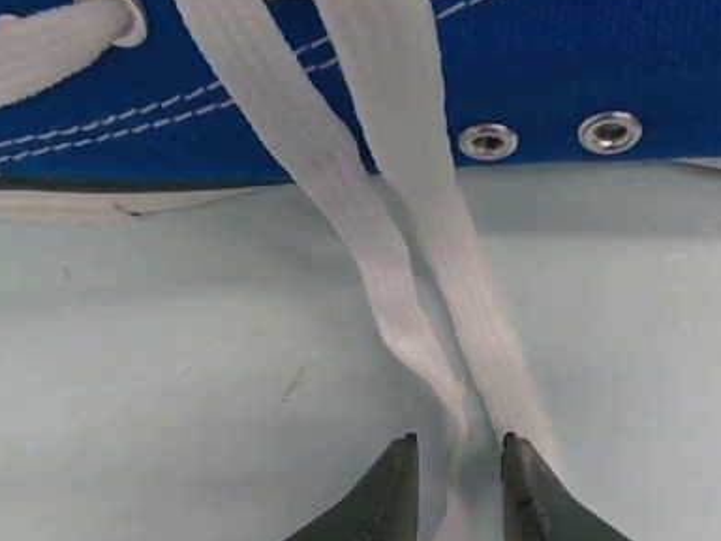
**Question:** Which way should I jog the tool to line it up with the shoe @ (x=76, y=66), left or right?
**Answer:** left

